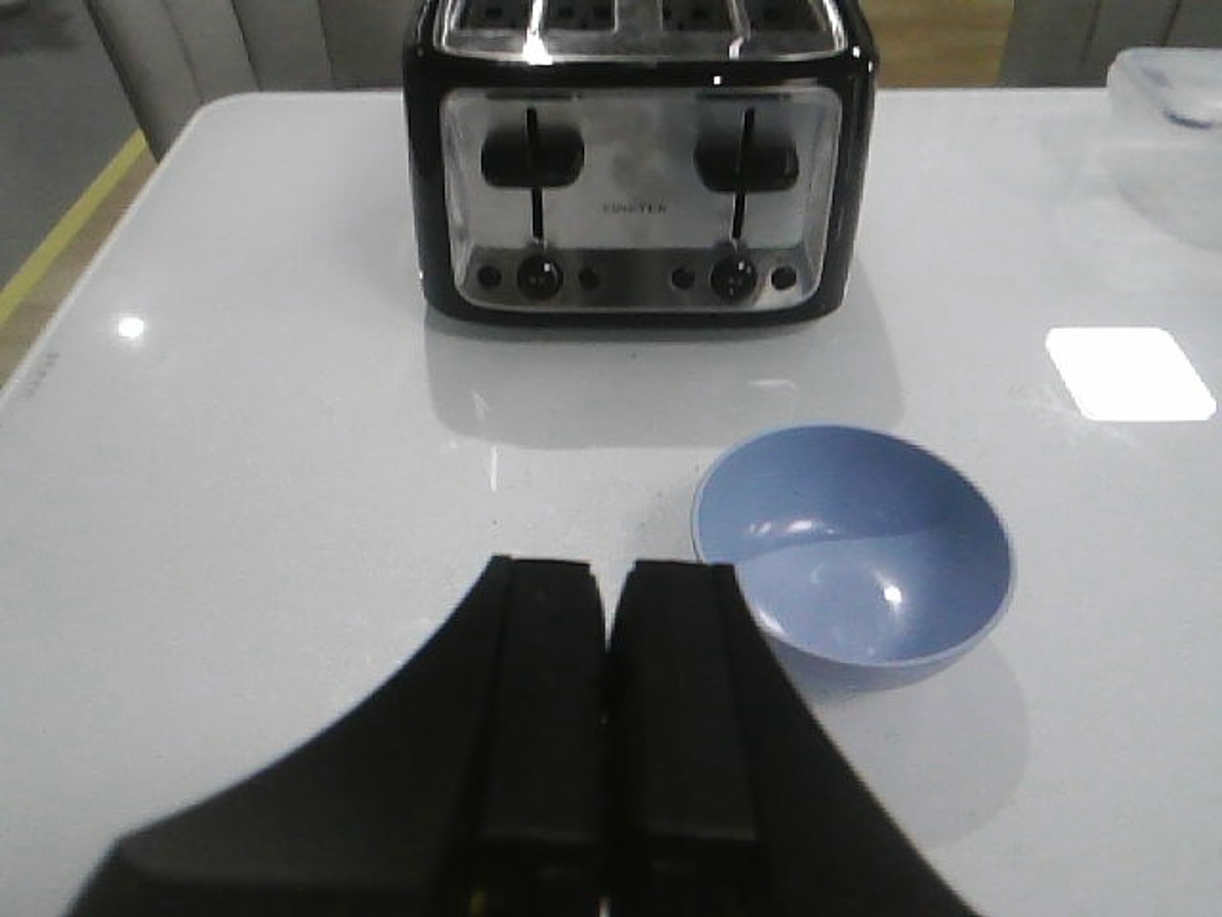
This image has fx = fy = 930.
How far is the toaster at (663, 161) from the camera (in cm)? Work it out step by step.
Real size: about 24.9 cm
Opposite edges: (411, 161), (863, 161)
Size in pixels = 863 - 411 = 452 px
Distance from the camera = focal length * real size / size in pixels = 930 * 24.9 / 452 = 51.2 cm
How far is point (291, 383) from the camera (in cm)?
55.9
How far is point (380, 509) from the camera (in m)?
0.49
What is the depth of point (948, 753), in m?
0.39
